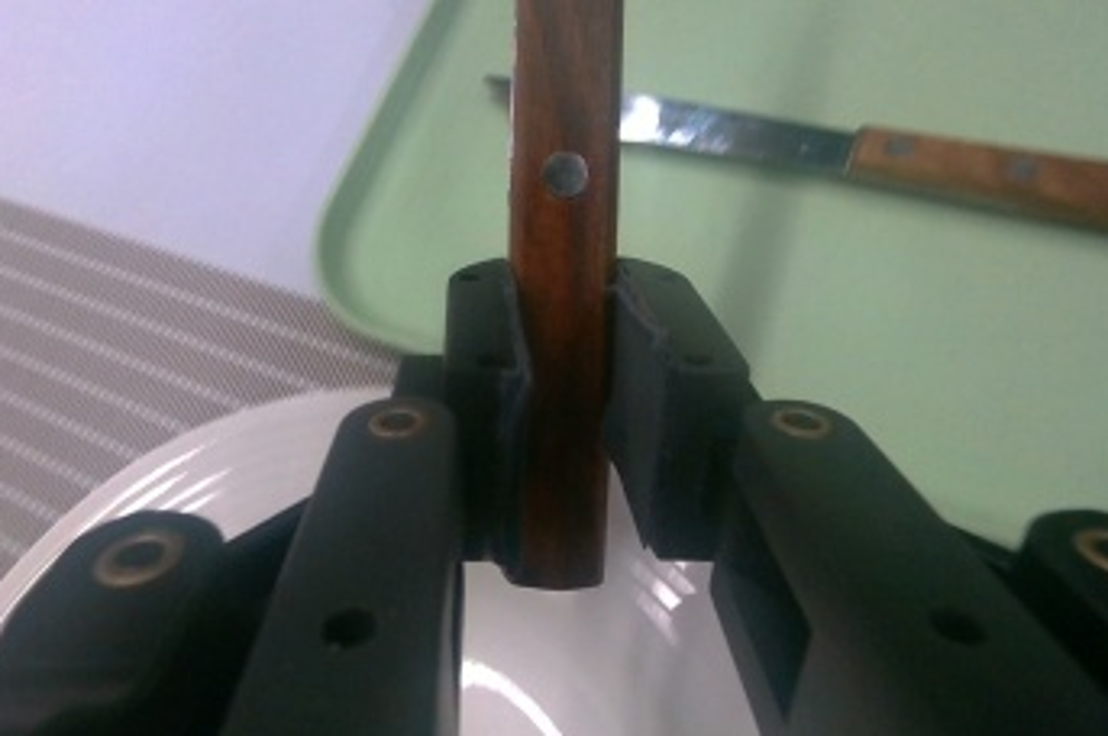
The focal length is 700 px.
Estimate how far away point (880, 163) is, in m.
0.173
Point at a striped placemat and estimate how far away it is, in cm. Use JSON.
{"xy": [40, 347], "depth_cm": 22.9}
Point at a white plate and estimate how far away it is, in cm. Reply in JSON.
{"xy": [602, 689], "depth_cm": 14.1}
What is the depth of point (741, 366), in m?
0.081
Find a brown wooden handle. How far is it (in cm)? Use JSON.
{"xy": [1106, 195], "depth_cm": 15.8}
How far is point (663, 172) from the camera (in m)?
0.196
